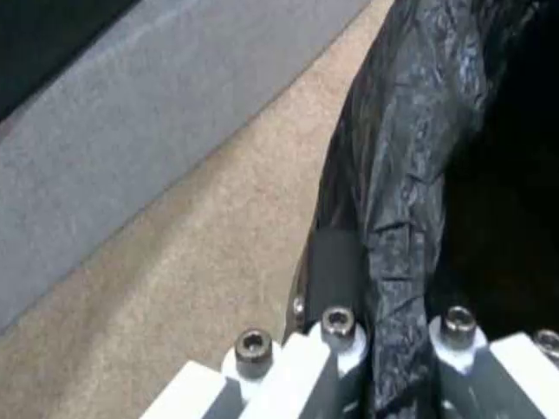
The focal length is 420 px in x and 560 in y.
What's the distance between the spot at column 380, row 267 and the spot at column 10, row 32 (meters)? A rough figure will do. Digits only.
0.31

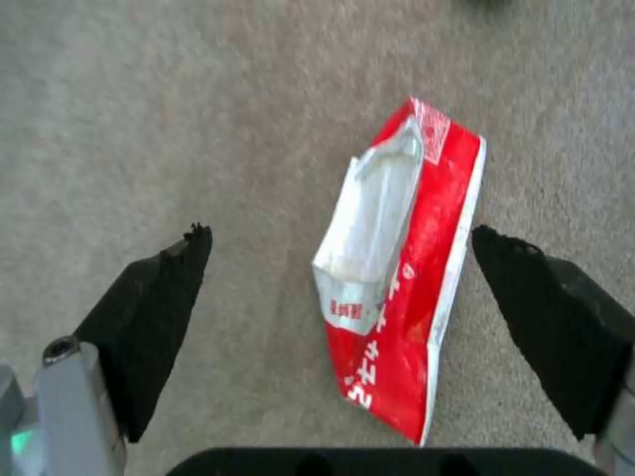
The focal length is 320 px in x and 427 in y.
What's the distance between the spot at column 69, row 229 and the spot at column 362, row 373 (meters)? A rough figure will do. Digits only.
0.24

